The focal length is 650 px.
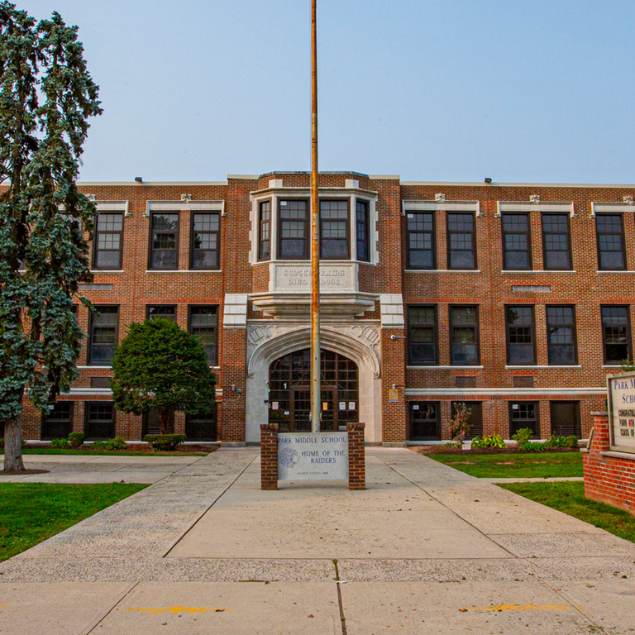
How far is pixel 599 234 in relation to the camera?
2659 centimetres

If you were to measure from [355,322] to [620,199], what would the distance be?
1227cm

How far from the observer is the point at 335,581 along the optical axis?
620 centimetres

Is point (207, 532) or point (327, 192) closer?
point (207, 532)

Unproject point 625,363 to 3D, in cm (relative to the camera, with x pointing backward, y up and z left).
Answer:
(-2475, -175, -1173)

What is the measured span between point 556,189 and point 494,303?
213 inches

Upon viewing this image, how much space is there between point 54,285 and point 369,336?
12.1 m

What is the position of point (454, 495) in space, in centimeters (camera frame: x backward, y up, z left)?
(-1176, -322, -247)

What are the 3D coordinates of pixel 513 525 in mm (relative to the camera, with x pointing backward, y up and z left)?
(-8938, -2859, -2688)

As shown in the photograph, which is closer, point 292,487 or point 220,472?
point 292,487

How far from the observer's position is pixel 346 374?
2475 centimetres

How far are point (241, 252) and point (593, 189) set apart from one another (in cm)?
1452

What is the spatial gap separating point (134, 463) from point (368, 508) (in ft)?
30.9

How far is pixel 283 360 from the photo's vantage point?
24.9 meters

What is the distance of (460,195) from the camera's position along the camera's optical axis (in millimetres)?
26438

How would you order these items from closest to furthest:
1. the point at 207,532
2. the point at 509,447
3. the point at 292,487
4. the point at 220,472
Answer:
the point at 207,532 → the point at 292,487 → the point at 220,472 → the point at 509,447

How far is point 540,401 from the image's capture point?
25359mm

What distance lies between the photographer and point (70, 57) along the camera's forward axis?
629 inches

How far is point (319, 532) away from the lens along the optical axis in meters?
8.49

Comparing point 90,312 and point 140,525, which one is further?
point 90,312

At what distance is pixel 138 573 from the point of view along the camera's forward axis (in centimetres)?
643

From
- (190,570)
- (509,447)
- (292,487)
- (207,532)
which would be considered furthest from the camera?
(509,447)

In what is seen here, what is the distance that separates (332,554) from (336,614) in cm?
205
